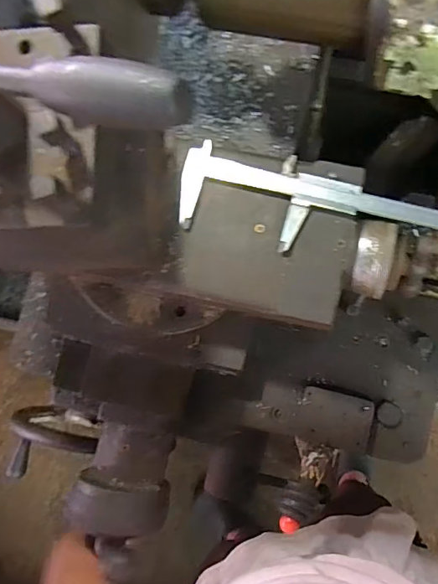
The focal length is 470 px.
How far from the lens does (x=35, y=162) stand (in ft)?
1.112

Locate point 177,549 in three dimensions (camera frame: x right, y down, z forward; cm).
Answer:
(-10.6, 71.6, 127.8)

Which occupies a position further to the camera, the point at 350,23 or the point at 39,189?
the point at 350,23

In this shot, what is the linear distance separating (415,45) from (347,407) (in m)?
0.321

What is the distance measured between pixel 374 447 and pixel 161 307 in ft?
0.861

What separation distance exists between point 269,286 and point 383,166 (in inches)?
13.27

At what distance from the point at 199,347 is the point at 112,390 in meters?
0.111

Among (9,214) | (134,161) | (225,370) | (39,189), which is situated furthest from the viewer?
(225,370)

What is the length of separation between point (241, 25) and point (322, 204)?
0.149 meters

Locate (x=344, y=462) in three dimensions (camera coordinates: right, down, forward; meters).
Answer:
(0.357, 0.481, 1.233)

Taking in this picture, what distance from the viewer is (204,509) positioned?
1.296 m

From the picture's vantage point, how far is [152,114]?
227mm

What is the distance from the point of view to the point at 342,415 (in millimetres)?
458

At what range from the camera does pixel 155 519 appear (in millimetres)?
512

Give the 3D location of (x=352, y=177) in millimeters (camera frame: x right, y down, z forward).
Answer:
(119, -98, 401)

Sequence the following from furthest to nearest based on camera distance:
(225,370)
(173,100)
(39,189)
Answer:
(225,370) > (39,189) > (173,100)

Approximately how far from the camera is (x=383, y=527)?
52.4cm

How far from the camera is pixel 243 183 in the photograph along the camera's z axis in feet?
1.382

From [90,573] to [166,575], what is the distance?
0.844 meters

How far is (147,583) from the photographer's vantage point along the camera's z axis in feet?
4.098

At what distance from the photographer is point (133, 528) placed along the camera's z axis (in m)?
0.506

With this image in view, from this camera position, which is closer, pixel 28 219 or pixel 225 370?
pixel 28 219

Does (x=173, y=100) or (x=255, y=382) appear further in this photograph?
(x=255, y=382)
